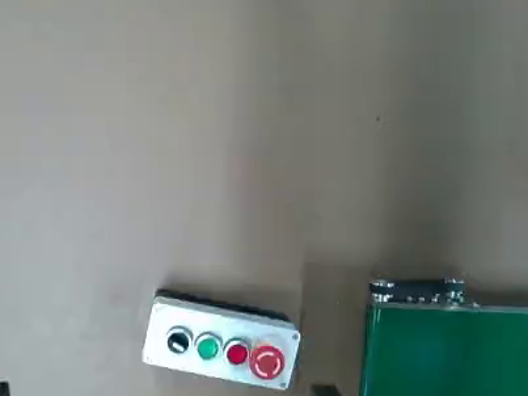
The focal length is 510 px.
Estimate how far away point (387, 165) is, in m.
0.618
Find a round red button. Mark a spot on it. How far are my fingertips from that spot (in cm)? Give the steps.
Where the fingertips would meet: at (163, 392), depth ≈ 15.6 cm
Round red button: at (265, 358), depth ≈ 55.2 cm
Ahead = object depth - fingertip depth = 55.2 - 15.6 = 39.6 cm
Right of the fingertips ≈ 8.9 cm
Down from the fingertips ≈ 9.2 cm
Distance = √(ahead² + right² + down²) = √(39.6² + 8.9² + 9.2²) = 41.6 cm
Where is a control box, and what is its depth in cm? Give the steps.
Position in the image: (212, 338)
Edge pixels: (149, 326), (296, 356)
Size in the image = √((296 - 149)² + (356 - 326)²) = 150 px
Real size ≈ 17.0 cm
Distance from the camera = focal length · real size / size in the image = 510 · 17.0 / 150 = 57.8 cm
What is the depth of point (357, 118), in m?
0.610
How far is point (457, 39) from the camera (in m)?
0.602
